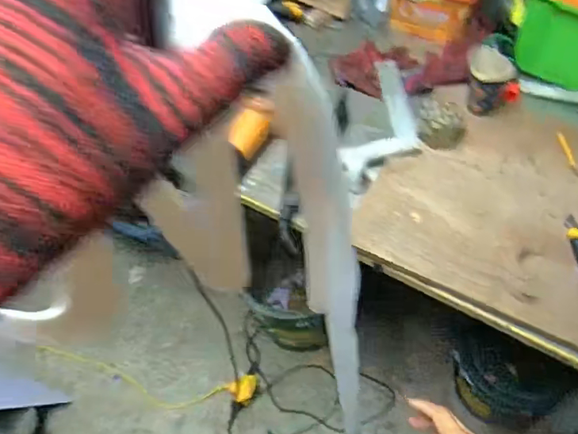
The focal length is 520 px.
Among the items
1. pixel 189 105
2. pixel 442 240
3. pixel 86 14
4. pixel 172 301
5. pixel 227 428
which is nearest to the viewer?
pixel 86 14

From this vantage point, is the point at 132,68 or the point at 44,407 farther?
the point at 44,407

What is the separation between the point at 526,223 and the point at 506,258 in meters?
0.083

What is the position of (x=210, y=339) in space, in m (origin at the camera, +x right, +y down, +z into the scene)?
(-0.217, 0.355, 1.520)

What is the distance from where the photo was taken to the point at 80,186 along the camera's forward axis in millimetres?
171

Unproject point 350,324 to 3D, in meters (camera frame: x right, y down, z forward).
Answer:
(0.173, 0.302, 1.412)

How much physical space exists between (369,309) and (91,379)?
78.0 centimetres

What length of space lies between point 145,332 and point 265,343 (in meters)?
0.333

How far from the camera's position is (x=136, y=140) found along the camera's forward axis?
0.178 meters

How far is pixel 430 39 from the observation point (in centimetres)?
106.6

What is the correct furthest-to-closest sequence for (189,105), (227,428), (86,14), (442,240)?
1. (227,428)
2. (442,240)
3. (189,105)
4. (86,14)

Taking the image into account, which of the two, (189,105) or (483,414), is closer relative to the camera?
(189,105)

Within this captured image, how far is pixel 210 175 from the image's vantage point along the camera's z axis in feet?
4.949

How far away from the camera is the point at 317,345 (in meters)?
1.460

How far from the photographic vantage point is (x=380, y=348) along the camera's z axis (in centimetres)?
143.7

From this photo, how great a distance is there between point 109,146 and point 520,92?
3.097 feet

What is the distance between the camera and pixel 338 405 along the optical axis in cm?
142.2

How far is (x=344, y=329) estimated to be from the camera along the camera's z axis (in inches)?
56.13

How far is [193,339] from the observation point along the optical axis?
1530mm

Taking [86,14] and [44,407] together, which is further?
[44,407]

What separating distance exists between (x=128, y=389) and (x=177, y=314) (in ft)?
0.788

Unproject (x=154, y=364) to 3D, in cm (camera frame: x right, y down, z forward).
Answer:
(-36.6, 41.8, 150.1)

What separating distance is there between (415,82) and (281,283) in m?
0.706
